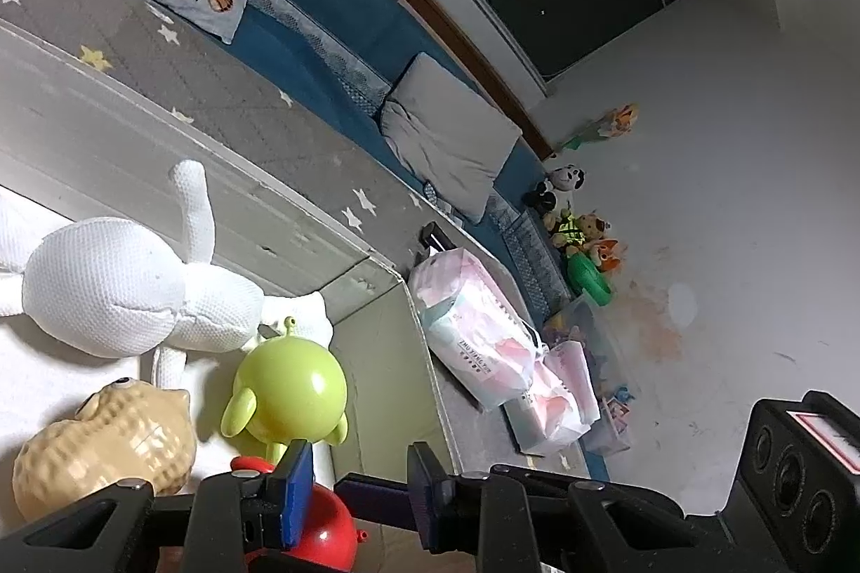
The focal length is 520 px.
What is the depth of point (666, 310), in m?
1.98
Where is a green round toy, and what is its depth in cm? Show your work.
Pixel: (289, 385)
Edge pixels: (257, 438), (333, 356)
Apparent span = √((333 - 257)² + (438 - 356)²) = 112 px
True span ≈ 4.7 cm
Distance from the camera = focal length × true span / apparent span = 520 × 4.7 / 112 = 21.8 cm
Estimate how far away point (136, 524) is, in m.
0.08
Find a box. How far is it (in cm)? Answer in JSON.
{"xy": [90, 138], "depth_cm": 17.6}
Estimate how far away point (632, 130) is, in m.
2.30
